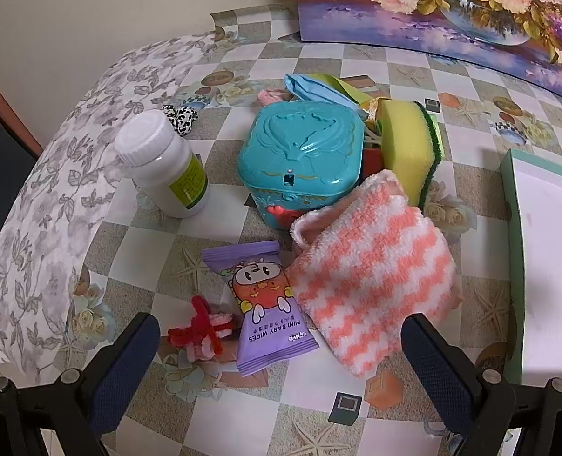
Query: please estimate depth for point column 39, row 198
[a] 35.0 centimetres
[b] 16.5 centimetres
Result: [a] 35.0 centimetres
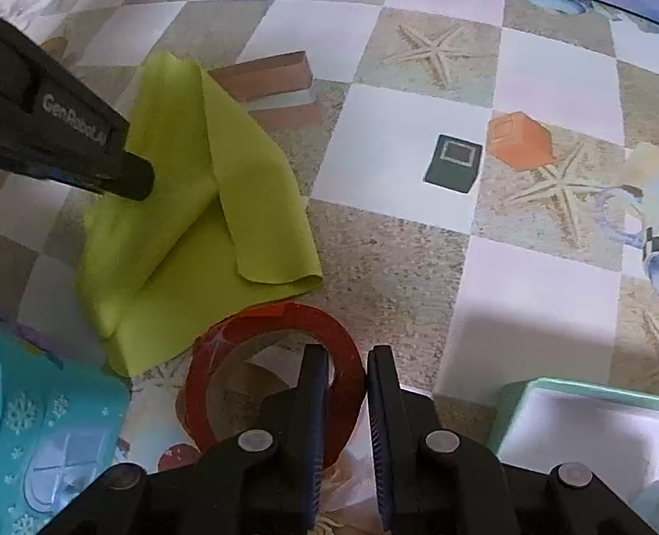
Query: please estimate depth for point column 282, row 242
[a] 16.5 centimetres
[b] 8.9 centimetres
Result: [a] 16.5 centimetres
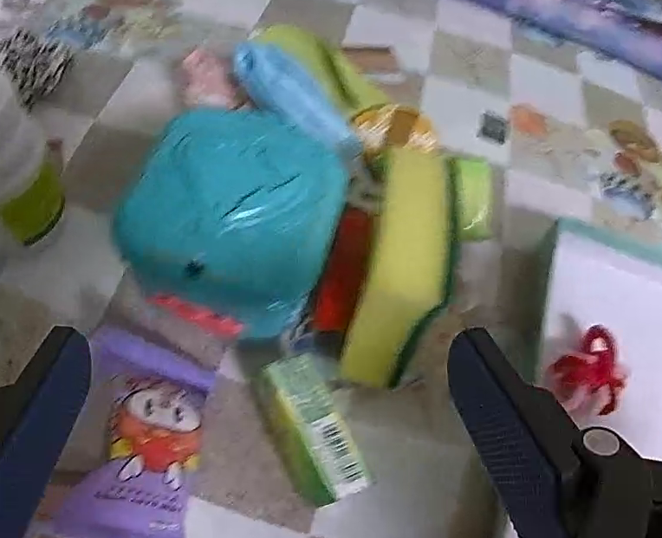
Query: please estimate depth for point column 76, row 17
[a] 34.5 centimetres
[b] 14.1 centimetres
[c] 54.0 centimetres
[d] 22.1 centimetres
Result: [a] 34.5 centimetres
